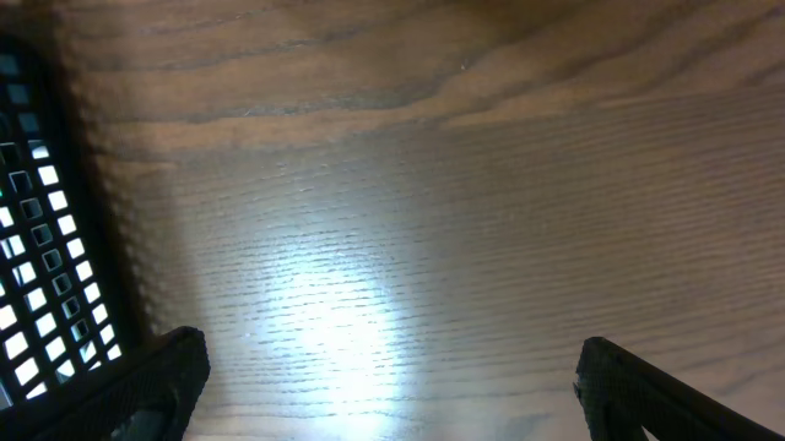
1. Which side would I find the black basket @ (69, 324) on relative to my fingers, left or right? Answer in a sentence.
From the hand's current position, the black basket @ (69, 324) is to the left.
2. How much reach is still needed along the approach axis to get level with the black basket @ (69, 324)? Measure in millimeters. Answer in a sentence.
The gripper's remaining advance to be level with the black basket @ (69, 324) is 73mm.
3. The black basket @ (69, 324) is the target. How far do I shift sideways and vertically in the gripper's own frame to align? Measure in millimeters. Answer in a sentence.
To line the gripper up with the black basket @ (69, 324) in its own frame, it should move 149mm left and 49mm down.
